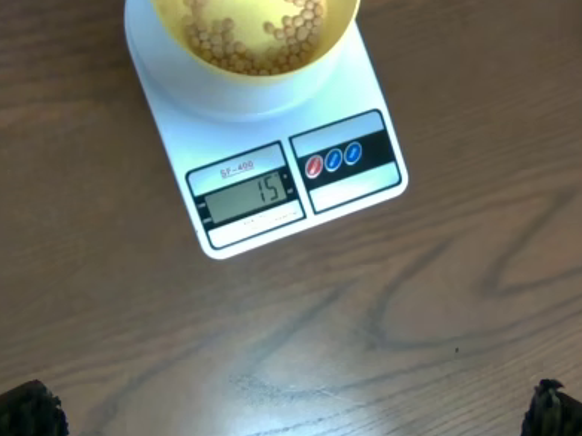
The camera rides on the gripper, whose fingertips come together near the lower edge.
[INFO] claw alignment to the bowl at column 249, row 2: Left 3.0 centimetres; up 7.7 centimetres
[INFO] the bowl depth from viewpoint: 30.4 centimetres
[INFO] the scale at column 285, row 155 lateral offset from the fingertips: Left 0.8 centimetres
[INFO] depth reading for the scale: 32.7 centimetres
